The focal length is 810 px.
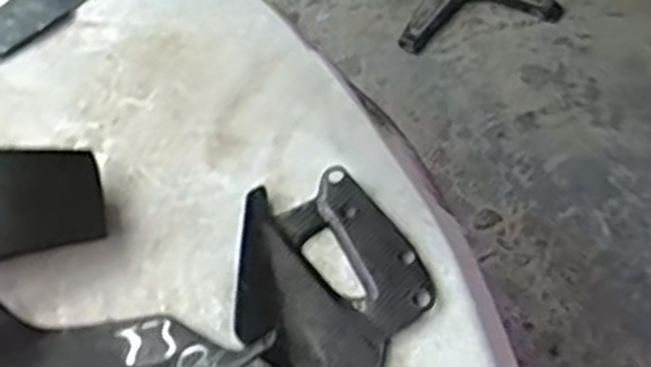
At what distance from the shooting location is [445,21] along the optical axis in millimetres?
2090

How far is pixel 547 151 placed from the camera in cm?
186.3

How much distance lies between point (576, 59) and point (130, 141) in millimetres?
1476

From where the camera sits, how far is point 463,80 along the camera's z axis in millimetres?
2013

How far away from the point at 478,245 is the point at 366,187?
109.8 centimetres

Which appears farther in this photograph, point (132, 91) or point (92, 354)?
point (132, 91)

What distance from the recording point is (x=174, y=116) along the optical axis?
0.827m

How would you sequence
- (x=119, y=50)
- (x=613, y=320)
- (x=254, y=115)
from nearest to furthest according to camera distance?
(x=254, y=115), (x=119, y=50), (x=613, y=320)

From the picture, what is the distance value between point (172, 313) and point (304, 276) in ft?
0.358

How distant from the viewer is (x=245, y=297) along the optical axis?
65.1cm

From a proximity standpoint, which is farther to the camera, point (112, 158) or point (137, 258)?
point (112, 158)

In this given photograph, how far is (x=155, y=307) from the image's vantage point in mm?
668

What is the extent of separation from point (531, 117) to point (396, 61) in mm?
377

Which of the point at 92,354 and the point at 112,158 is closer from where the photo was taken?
the point at 92,354

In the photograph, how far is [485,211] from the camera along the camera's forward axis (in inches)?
70.95

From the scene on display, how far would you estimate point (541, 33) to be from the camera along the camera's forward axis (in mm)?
2048

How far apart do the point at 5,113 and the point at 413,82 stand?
1339 millimetres

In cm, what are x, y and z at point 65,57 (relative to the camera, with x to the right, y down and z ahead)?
(-28.5, -13.9, 90.3)

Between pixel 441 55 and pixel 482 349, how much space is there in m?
1.526

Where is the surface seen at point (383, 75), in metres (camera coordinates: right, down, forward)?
(0.147, -0.274, 2.054)

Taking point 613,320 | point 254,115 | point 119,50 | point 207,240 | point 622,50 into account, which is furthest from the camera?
point 622,50

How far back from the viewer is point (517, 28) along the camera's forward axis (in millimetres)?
2069

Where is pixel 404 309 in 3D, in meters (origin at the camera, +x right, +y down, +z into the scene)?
(0.062, 0.098, 0.631)
